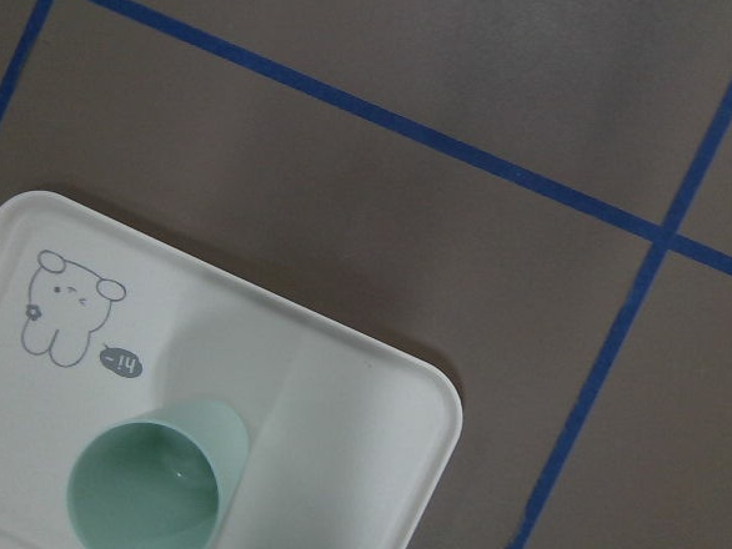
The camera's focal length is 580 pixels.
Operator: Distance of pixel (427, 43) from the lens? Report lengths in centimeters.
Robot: about 33.9 centimeters
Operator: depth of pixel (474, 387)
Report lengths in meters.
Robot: about 0.346 meters
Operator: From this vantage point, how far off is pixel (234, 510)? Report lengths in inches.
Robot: about 14.1 inches
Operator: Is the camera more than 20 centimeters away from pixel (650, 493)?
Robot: yes
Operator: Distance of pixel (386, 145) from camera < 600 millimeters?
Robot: yes
